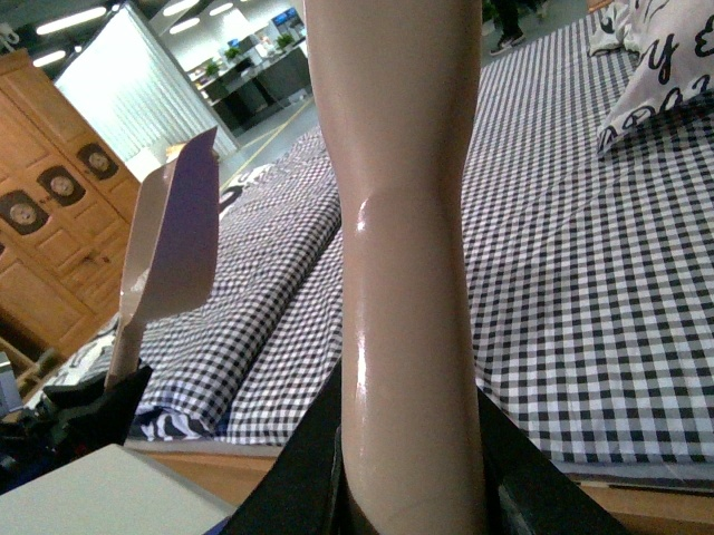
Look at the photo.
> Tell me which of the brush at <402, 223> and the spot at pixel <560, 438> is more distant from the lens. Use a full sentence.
Measured from the camera, the farther of the brush at <402, 223> and the spot at pixel <560, 438> is the spot at pixel <560, 438>.
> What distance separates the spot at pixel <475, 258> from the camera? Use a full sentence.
The distance between the camera and the spot at pixel <475, 258> comes out to 29.6 inches.
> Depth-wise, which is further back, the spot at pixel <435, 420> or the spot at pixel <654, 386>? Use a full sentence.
Of the spot at pixel <435, 420> and the spot at pixel <654, 386>, the camera is farther from the spot at pixel <654, 386>.
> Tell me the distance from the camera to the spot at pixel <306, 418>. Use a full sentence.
The spot at pixel <306, 418> appears at a camera distance of 3.0 inches.
